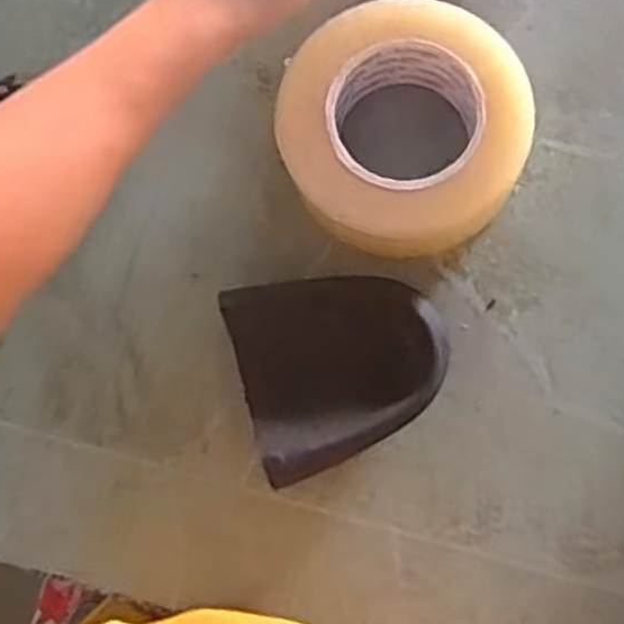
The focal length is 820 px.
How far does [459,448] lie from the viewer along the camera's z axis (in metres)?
0.434

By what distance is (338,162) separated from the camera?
41.3cm

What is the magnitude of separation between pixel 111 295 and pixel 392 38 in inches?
8.12

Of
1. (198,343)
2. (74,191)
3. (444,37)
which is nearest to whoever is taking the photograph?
(74,191)

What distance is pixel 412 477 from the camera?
43.3cm

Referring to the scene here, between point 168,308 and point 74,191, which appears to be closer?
point 74,191

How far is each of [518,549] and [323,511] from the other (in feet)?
0.332

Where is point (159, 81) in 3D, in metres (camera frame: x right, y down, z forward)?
(-0.068, -0.104, 0.369)

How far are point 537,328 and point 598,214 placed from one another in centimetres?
7.4

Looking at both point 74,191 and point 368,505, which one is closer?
point 74,191

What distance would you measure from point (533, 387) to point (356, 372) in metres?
0.095

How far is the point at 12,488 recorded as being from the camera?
461 millimetres

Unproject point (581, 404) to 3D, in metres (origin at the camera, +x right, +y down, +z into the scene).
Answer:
(0.142, 0.048, 0.431)

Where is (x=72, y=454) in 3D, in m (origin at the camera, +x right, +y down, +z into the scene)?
(-0.125, 0.073, 0.461)

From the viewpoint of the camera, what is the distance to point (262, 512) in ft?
1.450

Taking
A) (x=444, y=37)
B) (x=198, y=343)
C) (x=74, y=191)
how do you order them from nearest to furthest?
1. (x=74, y=191)
2. (x=444, y=37)
3. (x=198, y=343)

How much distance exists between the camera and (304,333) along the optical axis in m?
0.425

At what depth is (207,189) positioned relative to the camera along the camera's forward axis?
0.463 metres

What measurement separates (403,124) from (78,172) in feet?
0.644

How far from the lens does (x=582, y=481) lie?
1.400 feet

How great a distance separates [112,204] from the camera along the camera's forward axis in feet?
1.533
